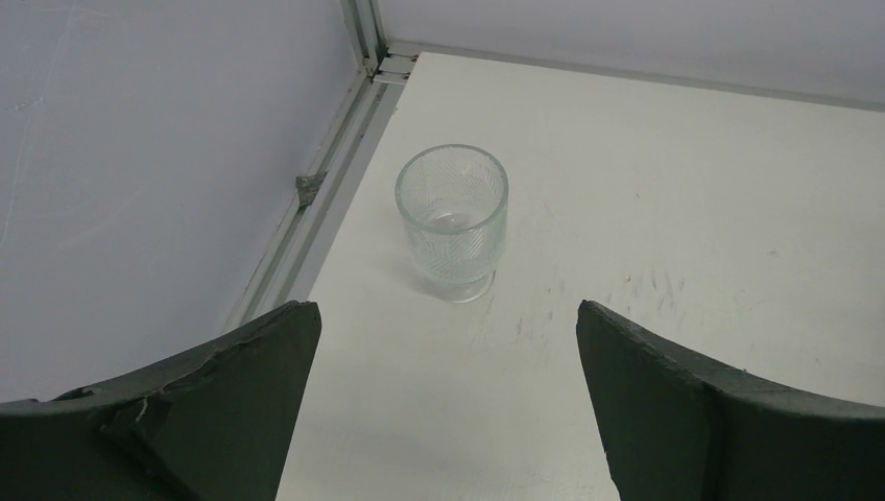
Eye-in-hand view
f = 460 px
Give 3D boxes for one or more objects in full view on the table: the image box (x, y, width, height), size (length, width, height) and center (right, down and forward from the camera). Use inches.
1. clear glass cup: [394, 144, 114, 159], [2.6, 2.6, 4.3], [0.4, -0.4, 12.5] in

